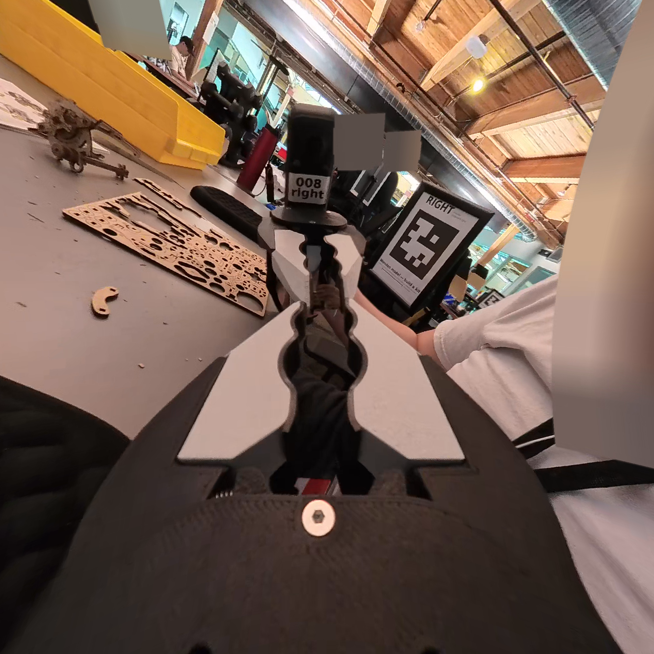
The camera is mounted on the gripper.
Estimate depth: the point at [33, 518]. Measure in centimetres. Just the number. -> 8.0
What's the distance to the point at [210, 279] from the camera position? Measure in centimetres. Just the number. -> 27.7
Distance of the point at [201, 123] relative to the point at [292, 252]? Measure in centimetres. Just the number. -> 63.2
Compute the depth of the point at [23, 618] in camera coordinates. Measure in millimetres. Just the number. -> 67
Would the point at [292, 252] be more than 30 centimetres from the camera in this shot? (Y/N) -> N.
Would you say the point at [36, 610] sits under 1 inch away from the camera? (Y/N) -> N.
